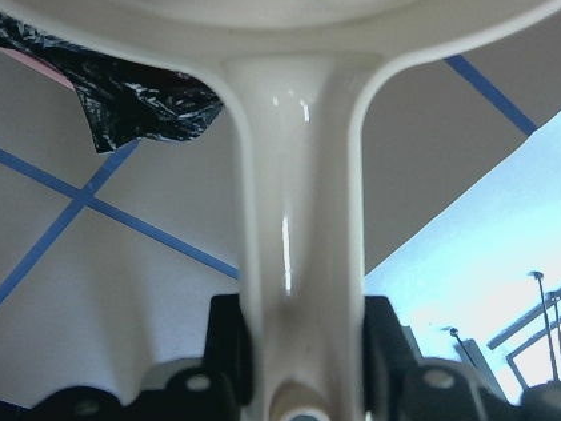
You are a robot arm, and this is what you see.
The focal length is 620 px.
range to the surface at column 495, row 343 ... 195.7 centimetres
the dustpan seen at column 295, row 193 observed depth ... 14.8 centimetres
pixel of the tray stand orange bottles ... tray stand orange bottles not found
